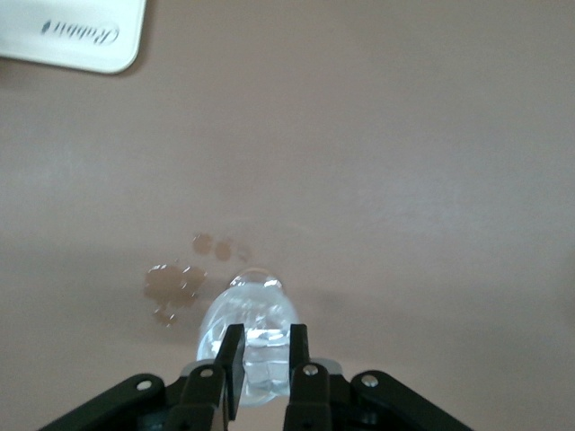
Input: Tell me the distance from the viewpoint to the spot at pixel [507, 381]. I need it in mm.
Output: 434 millimeters
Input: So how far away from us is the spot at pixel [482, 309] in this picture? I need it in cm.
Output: 43.4 centimeters
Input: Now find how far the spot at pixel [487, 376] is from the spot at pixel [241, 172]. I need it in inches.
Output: 15.7 inches
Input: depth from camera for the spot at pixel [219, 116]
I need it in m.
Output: 0.419 meters
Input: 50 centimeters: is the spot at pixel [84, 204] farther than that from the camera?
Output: Nope
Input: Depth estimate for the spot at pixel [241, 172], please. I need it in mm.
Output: 420 millimeters
